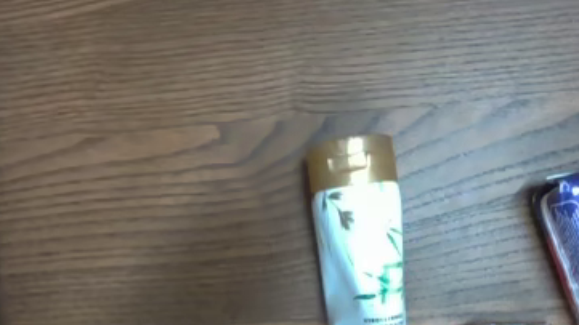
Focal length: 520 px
1. I'd like the distance from the camera to the gold cap seen at column 350, row 164.
1. 468 mm 2. 152 mm 3. 266 mm 4. 86 mm
3
2. Depth to pixel column 404, row 248, please.
1. 576 mm 2. 1097 mm 3. 302 mm 4. 158 mm
3
3. What's the range from the camera to pixel column 167, row 114?
1. 696 mm 2. 332 mm 3. 1461 mm 4. 158 mm
2
4. Is it more than 160 mm from the camera to pixel column 321, row 120?
1. No 2. Yes
2
5. If I'm looking through this camera, how far away is pixel column 459, row 194?
1. 618 mm 2. 1262 mm 3. 302 mm
3
6. Is pixel column 379, row 10 less than 700 mm away from where the picture was taken?
1. No 2. Yes
2
